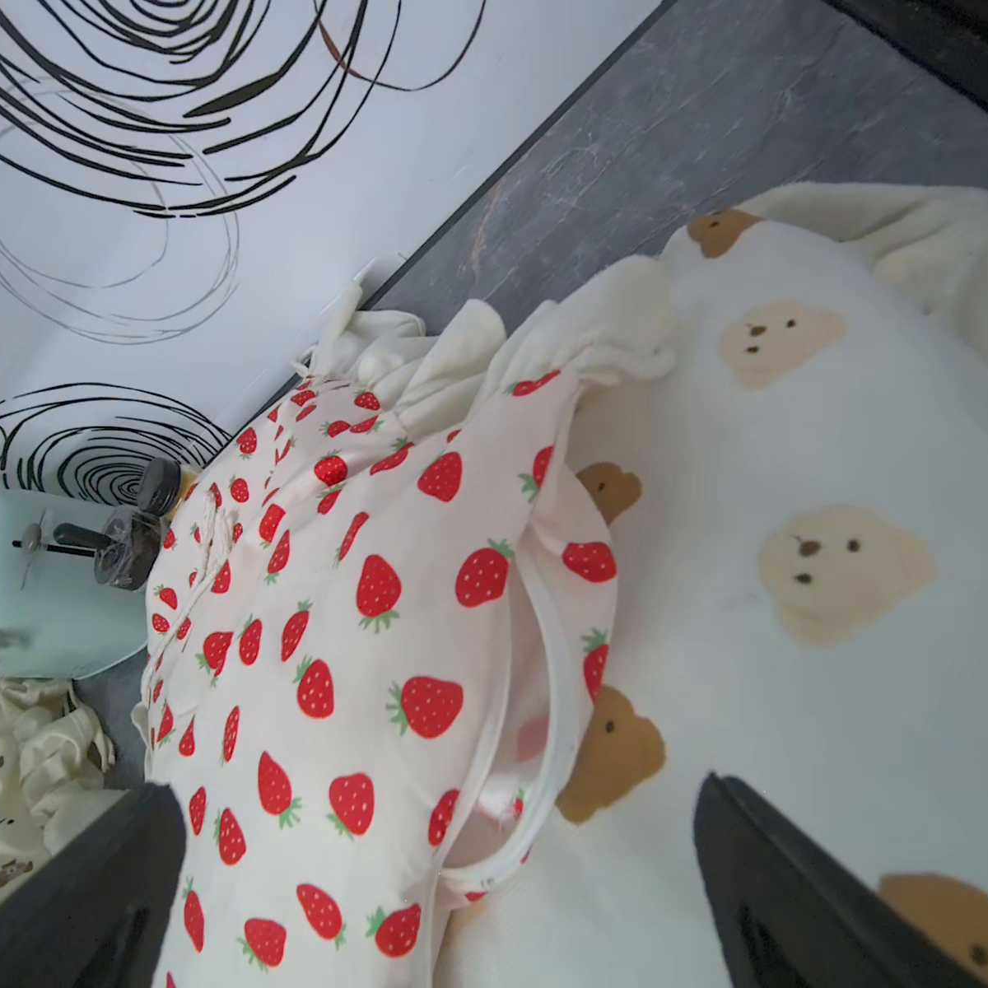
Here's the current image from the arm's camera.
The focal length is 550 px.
<question>How far would my fingertips travel in a straight line to get to the strawberry pillowcase at <384, 584>? Tell me briefly.</question>
<answer>Looks like 7.7 centimetres.</answer>
